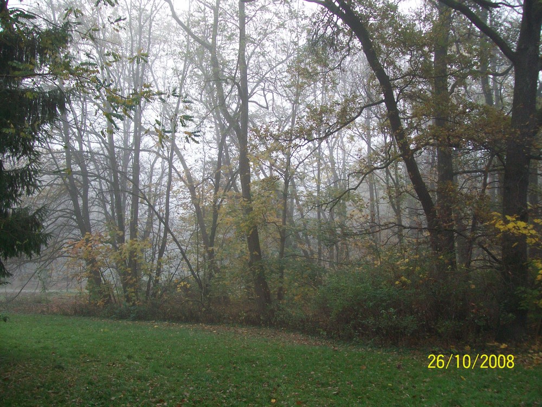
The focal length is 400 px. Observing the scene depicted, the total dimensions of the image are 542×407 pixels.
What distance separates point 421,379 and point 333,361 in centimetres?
190

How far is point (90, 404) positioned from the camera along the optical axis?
5.50 metres

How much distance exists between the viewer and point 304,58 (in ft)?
44.4

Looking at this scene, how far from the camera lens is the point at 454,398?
6059 mm

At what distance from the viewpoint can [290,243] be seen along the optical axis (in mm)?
18797

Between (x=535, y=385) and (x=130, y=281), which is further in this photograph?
(x=130, y=281)

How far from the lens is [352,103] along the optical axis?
11984 millimetres

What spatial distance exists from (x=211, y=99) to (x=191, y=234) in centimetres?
675

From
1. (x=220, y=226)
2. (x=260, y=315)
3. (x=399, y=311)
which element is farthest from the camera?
(x=220, y=226)

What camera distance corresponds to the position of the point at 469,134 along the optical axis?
392 inches

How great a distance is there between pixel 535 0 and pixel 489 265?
6.34 metres

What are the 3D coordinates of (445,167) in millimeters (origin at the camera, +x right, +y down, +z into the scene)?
(5305, -1097, 12133)

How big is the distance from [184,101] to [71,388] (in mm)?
4734

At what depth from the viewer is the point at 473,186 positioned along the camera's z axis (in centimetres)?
1125

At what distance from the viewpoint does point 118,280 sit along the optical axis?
19.0 meters

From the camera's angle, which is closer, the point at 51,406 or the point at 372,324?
the point at 51,406

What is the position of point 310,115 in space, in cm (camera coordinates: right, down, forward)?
(122, -269, 1216)

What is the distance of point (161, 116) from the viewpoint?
22.6ft

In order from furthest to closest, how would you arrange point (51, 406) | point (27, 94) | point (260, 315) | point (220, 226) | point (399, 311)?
point (220, 226) → point (260, 315) → point (399, 311) → point (27, 94) → point (51, 406)

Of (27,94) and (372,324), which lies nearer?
(27,94)

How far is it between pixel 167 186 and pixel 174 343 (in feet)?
34.8

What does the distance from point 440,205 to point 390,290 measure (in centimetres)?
268

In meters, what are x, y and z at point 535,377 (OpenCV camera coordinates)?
(4.54, 2.98, 6.84)
